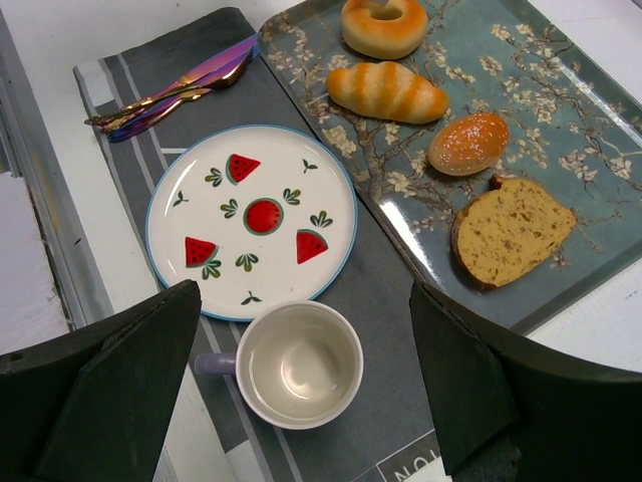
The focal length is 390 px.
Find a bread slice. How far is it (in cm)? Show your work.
Position in the image: (510, 231)
Edge pixels: (476, 198), (541, 262)
Span in the image = √((541 − 476)² + (262 − 198)²) = 91 px
True span ≈ 8.0 cm
Depth = focal length × true span / span in the image = 390 × 8.0 / 91 = 34.3 cm
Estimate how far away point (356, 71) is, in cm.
41.2
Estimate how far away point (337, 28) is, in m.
0.479
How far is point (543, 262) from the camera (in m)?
0.371
